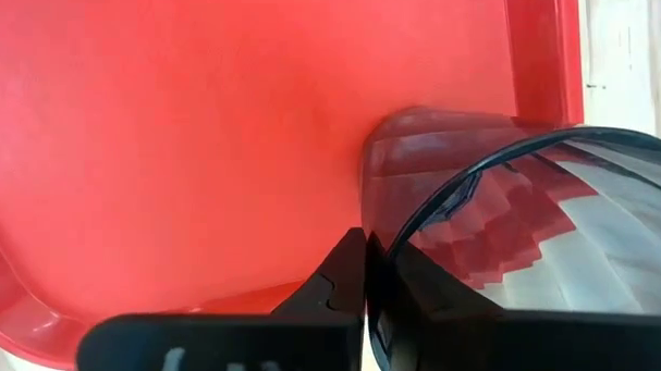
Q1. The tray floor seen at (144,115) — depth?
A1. 175 mm, roughly.

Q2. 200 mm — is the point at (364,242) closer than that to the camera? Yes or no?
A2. yes

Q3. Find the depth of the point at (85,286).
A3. Roughly 210 mm.

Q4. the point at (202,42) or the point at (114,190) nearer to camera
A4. The closer one is the point at (202,42).

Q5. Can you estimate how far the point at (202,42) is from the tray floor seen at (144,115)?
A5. Somewhere around 47 mm.

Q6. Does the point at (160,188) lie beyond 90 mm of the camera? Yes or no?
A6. yes

